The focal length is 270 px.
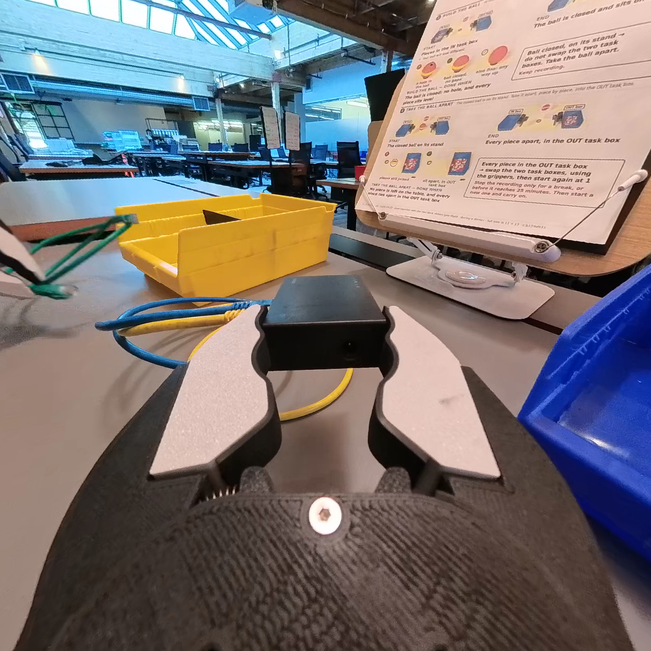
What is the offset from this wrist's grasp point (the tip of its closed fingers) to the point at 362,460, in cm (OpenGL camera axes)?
(2.6, -10.1, -4.3)

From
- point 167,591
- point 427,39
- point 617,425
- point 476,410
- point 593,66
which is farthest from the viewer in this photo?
point 427,39

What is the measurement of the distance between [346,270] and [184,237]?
270 millimetres

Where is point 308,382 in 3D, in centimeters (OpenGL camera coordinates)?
(-1.6, -5.3, -25.0)

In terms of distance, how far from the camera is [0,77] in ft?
15.555

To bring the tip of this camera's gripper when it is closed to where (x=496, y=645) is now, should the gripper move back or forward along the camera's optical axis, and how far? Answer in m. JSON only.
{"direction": "back", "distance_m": 0.108}

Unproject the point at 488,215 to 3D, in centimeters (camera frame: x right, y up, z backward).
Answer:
(18.4, 12.4, -30.9)

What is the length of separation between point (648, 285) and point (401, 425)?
12.68 inches

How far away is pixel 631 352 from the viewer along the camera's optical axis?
293mm

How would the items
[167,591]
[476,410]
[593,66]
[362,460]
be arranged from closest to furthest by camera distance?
[167,591] < [476,410] < [362,460] < [593,66]

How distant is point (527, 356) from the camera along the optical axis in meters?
0.290

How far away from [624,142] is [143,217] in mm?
602

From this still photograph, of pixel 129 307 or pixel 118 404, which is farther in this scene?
pixel 129 307

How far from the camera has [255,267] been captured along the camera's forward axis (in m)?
0.404

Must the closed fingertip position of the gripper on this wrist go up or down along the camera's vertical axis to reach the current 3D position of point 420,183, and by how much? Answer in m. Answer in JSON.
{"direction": "up", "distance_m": 0.179}

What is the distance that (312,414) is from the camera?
0.220m

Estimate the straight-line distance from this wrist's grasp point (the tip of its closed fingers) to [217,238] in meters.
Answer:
0.254

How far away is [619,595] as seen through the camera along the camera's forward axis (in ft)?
0.432

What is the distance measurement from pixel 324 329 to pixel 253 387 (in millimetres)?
43

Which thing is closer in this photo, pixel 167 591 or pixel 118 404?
pixel 167 591

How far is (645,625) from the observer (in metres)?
0.123

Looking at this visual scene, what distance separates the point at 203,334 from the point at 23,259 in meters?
0.194

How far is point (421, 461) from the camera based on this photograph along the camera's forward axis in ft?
0.211

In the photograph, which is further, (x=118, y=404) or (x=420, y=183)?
(x=420, y=183)

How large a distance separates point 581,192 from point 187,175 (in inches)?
234.46

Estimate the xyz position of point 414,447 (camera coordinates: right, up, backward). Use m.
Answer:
(0.022, -0.029, -0.066)

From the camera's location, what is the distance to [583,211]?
0.262 meters
